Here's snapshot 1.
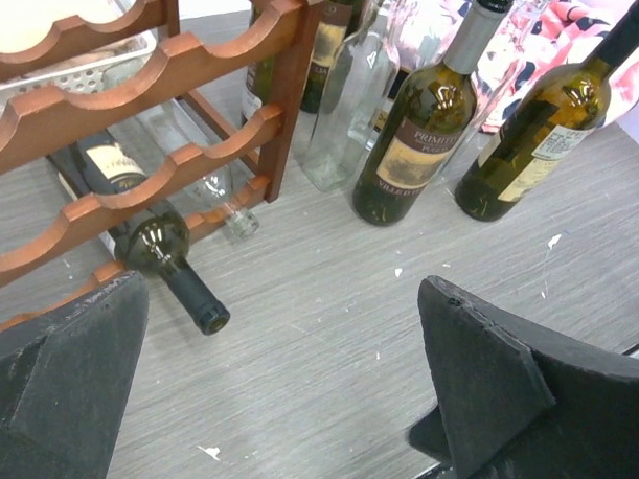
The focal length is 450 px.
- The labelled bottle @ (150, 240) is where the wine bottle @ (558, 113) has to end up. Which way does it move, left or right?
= left
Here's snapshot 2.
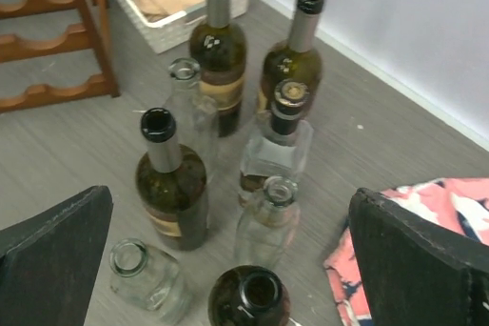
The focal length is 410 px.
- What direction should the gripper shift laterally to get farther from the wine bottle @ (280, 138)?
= left
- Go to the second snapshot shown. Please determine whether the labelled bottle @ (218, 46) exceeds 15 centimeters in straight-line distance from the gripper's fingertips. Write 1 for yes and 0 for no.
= 1
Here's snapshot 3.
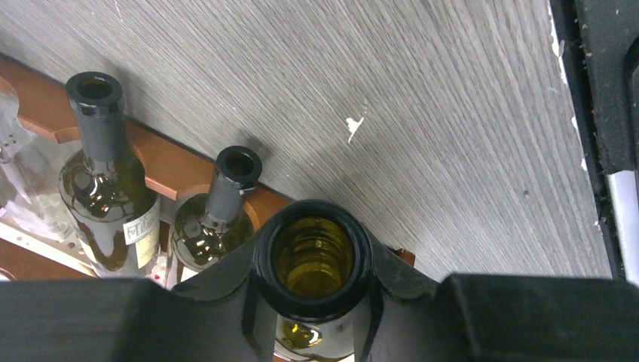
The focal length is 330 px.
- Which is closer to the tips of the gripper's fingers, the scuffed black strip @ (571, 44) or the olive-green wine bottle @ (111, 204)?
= scuffed black strip
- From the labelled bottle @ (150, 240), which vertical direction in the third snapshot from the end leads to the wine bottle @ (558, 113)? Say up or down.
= up
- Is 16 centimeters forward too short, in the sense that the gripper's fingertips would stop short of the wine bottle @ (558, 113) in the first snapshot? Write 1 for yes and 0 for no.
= 1
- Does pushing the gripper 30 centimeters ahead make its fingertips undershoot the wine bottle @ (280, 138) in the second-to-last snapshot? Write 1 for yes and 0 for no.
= 0
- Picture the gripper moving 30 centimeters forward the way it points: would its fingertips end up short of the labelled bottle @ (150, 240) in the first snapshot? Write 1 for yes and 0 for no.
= 0
